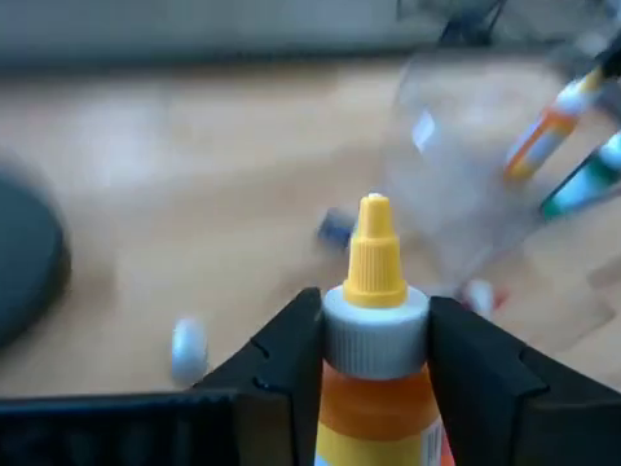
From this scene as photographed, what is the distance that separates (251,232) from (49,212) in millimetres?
132

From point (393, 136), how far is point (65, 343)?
34.1cm

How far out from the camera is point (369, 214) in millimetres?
95

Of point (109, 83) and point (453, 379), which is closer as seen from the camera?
point (453, 379)

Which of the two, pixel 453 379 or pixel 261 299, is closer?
pixel 453 379

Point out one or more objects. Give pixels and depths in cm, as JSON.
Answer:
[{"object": "yellow nozzle", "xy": [375, 267], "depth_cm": 9.5}]

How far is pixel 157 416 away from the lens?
36 mm

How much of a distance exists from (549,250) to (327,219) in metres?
0.225

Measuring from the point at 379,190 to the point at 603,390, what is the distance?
1.108 ft

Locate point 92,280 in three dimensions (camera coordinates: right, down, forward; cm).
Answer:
(-14.1, 3.1, 28.3)

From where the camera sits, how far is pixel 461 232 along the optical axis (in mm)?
384

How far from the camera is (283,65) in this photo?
0.461m

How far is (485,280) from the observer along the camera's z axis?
35.7 centimetres

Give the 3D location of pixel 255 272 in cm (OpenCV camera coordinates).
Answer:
(-4.0, 2.9, 31.3)

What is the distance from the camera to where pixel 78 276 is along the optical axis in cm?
28.1

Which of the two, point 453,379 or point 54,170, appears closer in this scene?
point 453,379

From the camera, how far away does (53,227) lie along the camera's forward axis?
0.882 feet

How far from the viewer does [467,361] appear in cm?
7.7
